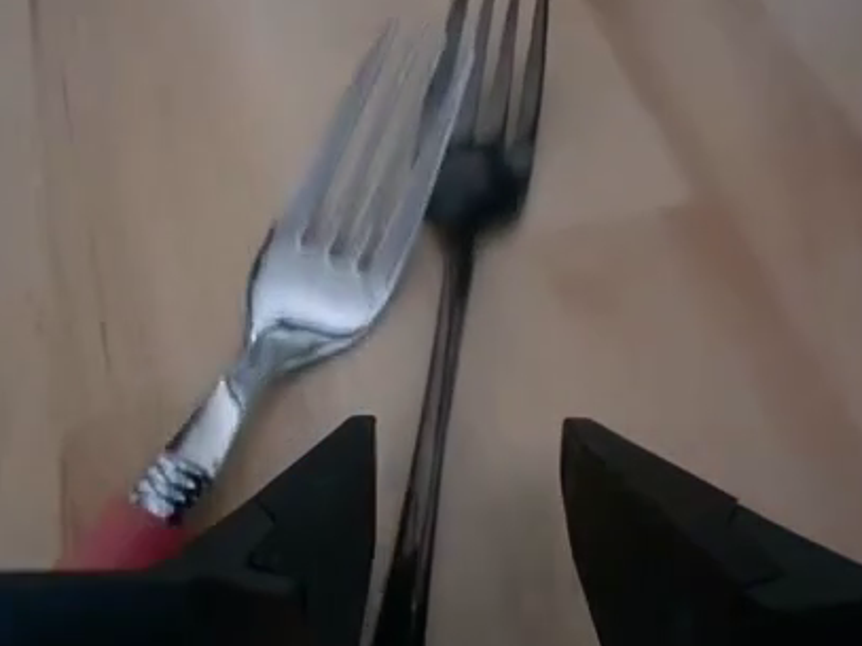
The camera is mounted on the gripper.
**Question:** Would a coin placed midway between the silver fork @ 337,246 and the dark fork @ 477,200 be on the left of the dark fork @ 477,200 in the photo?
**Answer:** yes

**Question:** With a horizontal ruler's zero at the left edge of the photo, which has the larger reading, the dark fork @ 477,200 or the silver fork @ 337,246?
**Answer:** the dark fork

